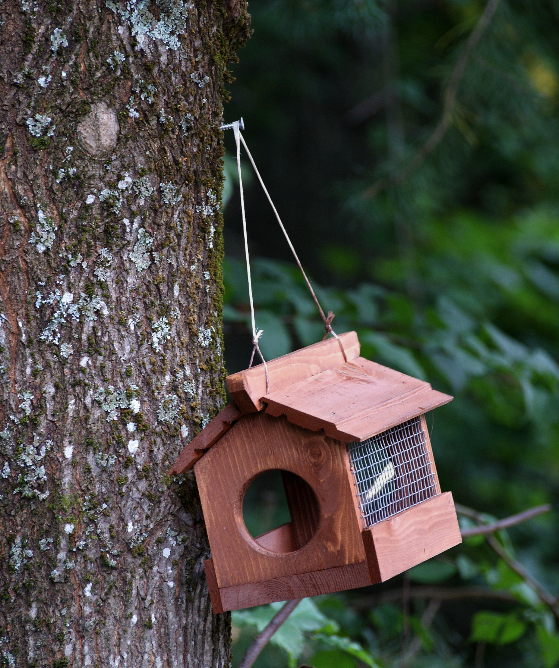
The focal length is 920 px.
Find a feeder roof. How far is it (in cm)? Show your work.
Location: (321, 396)
Endpoints: (183, 450), (447, 394)
Apparent span = sqrt((447 - 183)**2 + (450 - 394)**2) = 270 px
Real span ~ 24.2 cm
Distance from the camera = focal length * real span / apparent span = 920 * 24.2 / 270 = 82.5 cm
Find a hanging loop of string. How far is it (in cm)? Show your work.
Location: (247, 257)
Endpoints: (234, 123), (267, 393)
Apparent span = sqrt((267 - 234)**2 + (393 - 123)**2) = 272 px
Real span ~ 24.9 cm
Distance from the camera = focal length * real span / apparent span = 920 * 24.9 / 272 = 84.2 cm
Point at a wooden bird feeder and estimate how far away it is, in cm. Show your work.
Location: (321, 474)
Endpoints: (211, 601), (411, 378)
Apparent span = sqrt((411 - 211)**2 + (601 - 378)**2) = 300 px
Real span ~ 26.9 cm
Distance from the camera = focal length * real span / apparent span = 920 * 26.9 / 300 = 82.5 cm
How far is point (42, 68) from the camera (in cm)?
76.8
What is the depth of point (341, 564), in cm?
80.5
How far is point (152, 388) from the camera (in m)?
0.82
